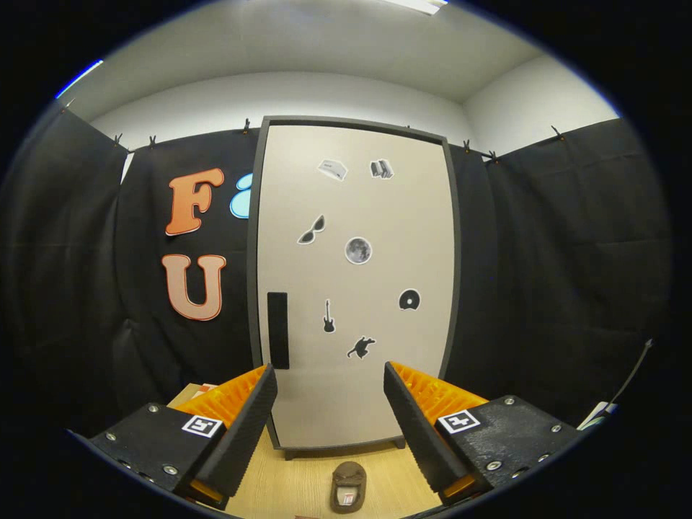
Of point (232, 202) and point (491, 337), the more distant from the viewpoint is point (491, 337).
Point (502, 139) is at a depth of 1012 millimetres.
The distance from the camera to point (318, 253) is 331 millimetres.
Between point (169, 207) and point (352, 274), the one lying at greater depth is point (169, 207).
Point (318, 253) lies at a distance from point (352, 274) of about 62 millimetres.
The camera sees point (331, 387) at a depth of 332 millimetres.
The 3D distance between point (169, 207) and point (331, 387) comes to 929 millimetres.
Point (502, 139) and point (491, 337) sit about 1298 millimetres from each other.
